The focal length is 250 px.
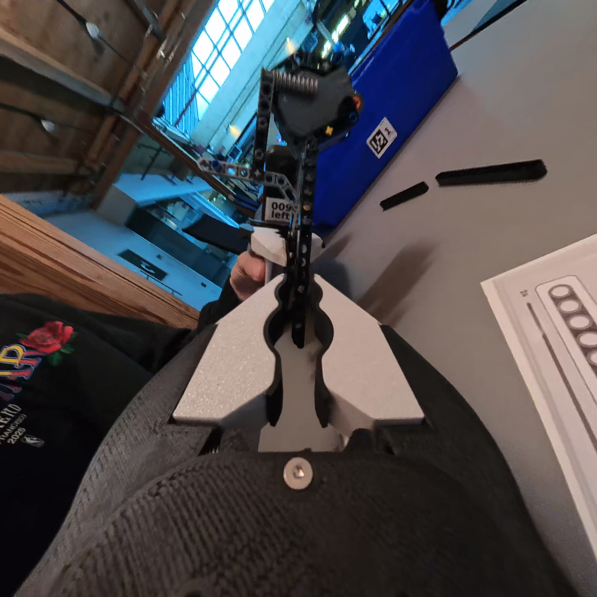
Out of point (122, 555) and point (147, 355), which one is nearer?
point (122, 555)

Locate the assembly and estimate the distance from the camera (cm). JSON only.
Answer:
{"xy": [307, 106], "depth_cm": 14.2}

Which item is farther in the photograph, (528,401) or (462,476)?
(528,401)

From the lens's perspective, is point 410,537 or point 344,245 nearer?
point 410,537

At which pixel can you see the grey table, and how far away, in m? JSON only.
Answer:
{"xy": [484, 242], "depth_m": 0.153}

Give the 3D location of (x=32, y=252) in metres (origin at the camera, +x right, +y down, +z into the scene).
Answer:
(-0.706, -0.121, 0.665)

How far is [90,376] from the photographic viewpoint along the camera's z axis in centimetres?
28.3

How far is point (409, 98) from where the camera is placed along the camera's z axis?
1.094ft

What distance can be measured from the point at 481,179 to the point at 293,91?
0.146 metres

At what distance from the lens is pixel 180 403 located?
0.067 metres

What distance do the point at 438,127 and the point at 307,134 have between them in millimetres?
247

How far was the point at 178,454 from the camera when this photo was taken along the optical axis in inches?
2.20

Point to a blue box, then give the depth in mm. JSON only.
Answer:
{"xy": [387, 97], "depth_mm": 324}

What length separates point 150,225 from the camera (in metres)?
4.938

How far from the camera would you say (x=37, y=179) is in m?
3.494

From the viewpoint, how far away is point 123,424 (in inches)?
2.43

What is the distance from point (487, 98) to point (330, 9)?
642.9 cm

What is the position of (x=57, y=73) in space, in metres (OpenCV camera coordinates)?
(-2.643, -2.469, 2.745)

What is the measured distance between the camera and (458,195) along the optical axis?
0.649ft

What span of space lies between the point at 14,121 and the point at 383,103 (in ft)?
15.132
